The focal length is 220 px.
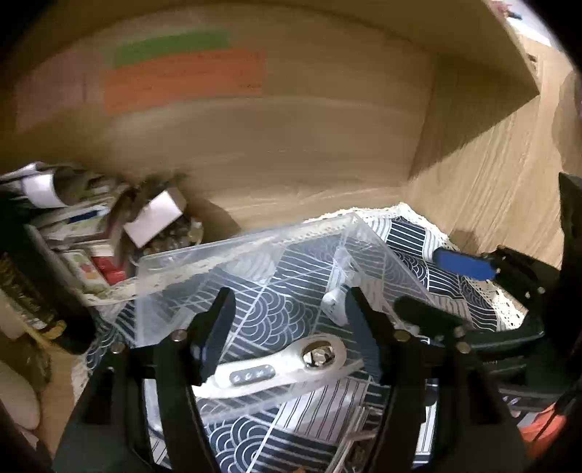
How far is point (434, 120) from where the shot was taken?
0.316 metres

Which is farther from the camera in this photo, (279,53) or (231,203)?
(231,203)

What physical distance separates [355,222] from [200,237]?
0.633 feet

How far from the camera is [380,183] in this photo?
1.345 ft

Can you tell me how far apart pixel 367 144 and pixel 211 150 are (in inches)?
9.86

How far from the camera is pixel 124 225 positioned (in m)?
0.205

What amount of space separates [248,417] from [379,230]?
324mm

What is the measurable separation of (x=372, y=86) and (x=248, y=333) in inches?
14.80

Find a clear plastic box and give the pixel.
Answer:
(240,251)

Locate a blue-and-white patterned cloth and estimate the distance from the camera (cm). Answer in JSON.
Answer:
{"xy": [411, 229], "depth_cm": 34.8}

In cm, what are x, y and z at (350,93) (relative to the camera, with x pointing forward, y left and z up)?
(27.3, -8.9, 20.8)

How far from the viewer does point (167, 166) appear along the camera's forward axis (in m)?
0.254

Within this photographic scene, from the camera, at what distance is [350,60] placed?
23.5 cm

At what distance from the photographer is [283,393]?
170 mm

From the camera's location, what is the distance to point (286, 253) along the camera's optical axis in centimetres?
30.9

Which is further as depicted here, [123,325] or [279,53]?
[279,53]

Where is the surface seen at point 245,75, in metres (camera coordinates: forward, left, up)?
(0.215, 0.054, 0.193)

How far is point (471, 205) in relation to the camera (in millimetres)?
288

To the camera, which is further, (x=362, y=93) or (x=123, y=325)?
(x=362, y=93)
